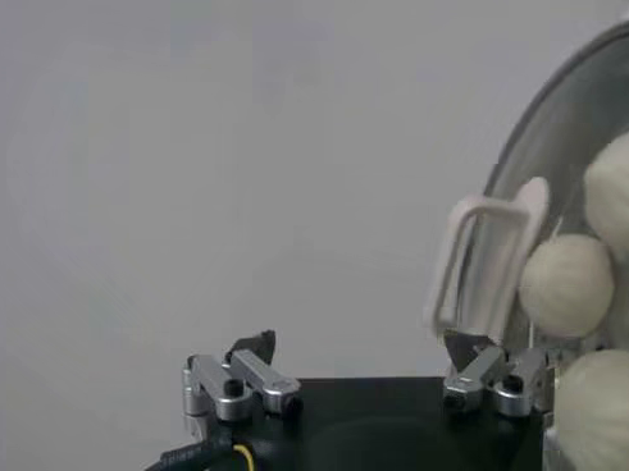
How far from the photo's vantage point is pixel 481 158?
0.53 m

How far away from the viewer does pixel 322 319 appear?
0.56 meters

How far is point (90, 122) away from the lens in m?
0.56

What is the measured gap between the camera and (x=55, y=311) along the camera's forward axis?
0.58 meters

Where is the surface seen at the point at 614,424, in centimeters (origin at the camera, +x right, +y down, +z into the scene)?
(15.8, 9.9, 21.0)

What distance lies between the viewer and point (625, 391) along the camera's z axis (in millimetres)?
213

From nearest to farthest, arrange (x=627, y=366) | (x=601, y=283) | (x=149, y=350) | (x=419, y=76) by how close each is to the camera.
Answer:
(x=627, y=366), (x=601, y=283), (x=419, y=76), (x=149, y=350)

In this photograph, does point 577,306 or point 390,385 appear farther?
point 577,306

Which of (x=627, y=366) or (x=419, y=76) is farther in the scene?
(x=419, y=76)

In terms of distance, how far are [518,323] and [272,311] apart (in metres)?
0.32

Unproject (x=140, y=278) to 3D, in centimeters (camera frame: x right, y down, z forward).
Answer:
(-23.0, 5.7, 56.9)

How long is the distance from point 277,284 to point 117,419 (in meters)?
0.29

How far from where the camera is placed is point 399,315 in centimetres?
56.0

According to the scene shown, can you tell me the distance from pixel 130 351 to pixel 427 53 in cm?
55.3

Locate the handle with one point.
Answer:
[486,257]

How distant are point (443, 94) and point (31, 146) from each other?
538 mm

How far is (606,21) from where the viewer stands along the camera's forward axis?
51.1 cm

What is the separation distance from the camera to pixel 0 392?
59.0cm
